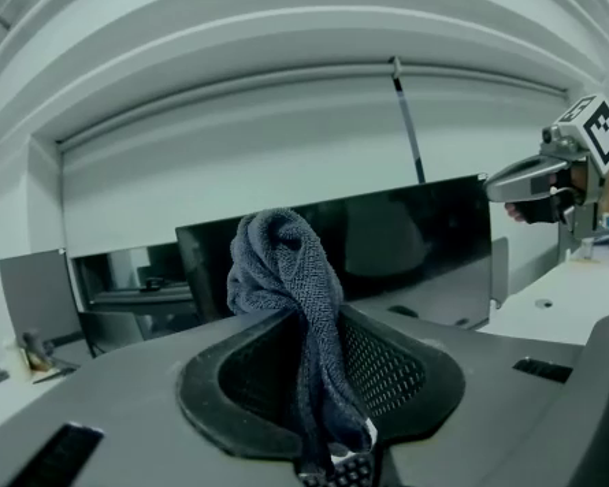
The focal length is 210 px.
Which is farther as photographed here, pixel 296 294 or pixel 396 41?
pixel 396 41

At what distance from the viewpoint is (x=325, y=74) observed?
66.3cm

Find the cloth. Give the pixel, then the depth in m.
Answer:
(316, 308), 0.098 m

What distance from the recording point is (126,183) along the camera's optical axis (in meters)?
0.73

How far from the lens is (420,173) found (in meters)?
0.75

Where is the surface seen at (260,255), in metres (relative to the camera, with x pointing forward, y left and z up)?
(0.105, 0.022, -0.006)

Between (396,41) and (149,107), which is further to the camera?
(149,107)

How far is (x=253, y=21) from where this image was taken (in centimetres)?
44.6

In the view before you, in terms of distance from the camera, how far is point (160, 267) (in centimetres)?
81.7

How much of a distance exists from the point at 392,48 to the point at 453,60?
376 mm

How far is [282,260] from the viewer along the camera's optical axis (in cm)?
10.2

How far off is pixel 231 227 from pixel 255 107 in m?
0.63

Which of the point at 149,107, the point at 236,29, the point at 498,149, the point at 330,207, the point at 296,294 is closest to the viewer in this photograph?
the point at 296,294

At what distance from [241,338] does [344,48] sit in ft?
3.05

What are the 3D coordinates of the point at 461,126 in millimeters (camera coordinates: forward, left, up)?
(717, -740, 518)

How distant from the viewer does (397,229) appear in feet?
1.14

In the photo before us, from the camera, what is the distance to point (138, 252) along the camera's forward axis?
78.7 cm

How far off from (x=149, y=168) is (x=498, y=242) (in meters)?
1.31
